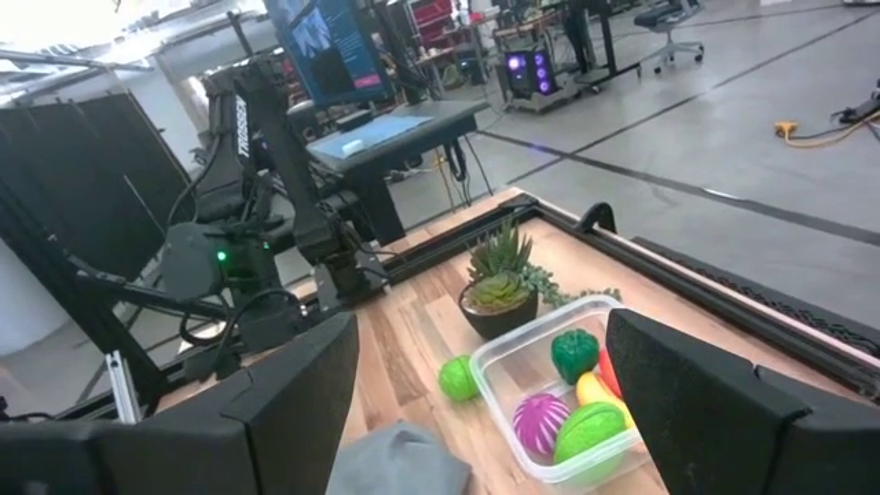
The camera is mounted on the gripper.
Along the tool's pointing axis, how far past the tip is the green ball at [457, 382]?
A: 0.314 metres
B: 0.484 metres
A
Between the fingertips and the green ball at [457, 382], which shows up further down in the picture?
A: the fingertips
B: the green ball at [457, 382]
B
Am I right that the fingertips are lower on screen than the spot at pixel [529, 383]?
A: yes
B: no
B
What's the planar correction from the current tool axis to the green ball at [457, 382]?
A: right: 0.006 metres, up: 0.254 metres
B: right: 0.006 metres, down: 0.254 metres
B
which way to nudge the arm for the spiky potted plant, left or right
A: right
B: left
A
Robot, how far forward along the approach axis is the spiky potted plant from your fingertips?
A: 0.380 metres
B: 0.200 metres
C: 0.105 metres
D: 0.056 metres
A
